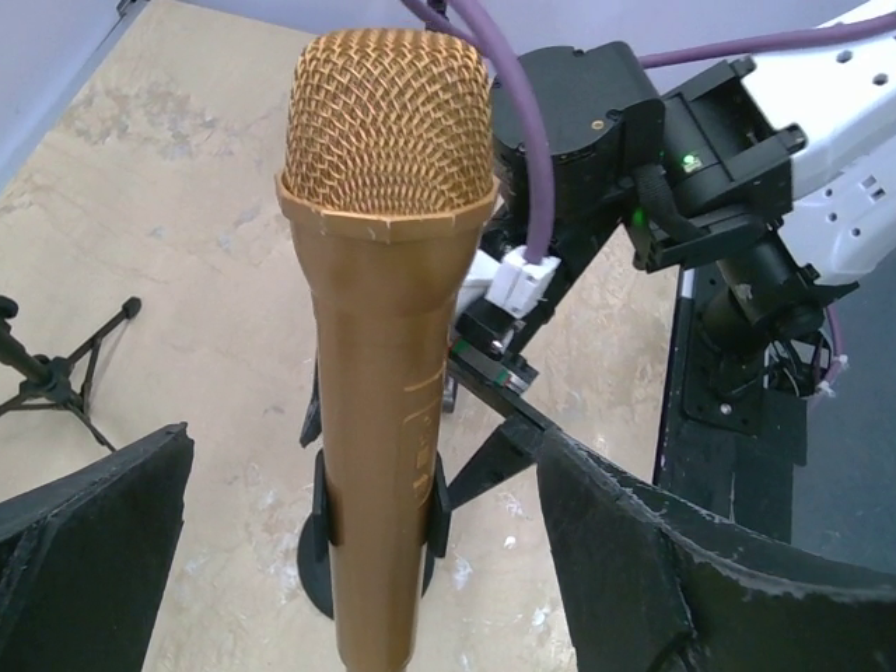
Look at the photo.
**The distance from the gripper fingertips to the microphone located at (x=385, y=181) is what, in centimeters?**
6.4

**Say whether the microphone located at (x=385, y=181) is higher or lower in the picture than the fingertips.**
higher

